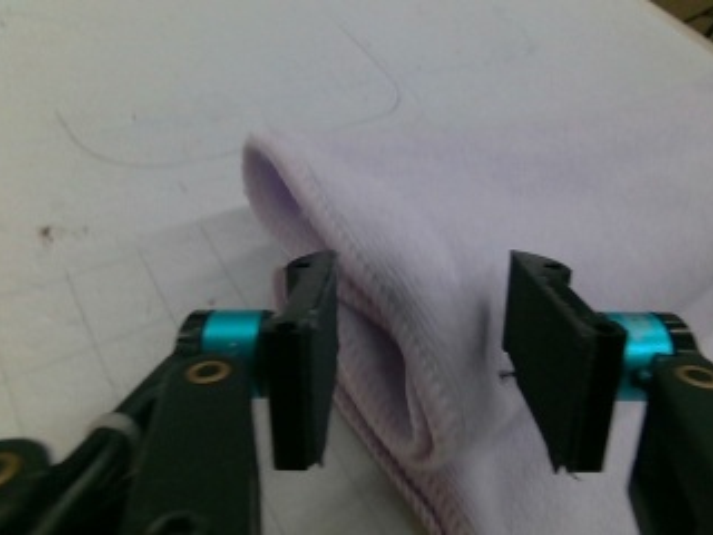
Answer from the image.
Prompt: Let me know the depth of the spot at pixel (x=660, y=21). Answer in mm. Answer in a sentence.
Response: Relative to the camera, the spot at pixel (x=660, y=21) sits at a depth of 408 millimetres.

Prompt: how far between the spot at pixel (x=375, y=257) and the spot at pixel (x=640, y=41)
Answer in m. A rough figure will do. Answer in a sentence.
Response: The vector from the spot at pixel (x=375, y=257) to the spot at pixel (x=640, y=41) has a length of 0.38 metres.

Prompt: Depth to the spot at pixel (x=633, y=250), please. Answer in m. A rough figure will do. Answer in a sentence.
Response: The estimated depth of the spot at pixel (x=633, y=250) from the camera is 0.18 metres.

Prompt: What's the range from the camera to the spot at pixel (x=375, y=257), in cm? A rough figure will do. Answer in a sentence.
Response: From the viewpoint of this photo, the spot at pixel (x=375, y=257) is 10 centimetres away.

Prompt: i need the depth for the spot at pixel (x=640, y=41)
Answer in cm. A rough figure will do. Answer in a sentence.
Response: The estimated depth of the spot at pixel (x=640, y=41) from the camera is 37 centimetres.

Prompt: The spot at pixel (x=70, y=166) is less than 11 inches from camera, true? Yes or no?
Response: yes

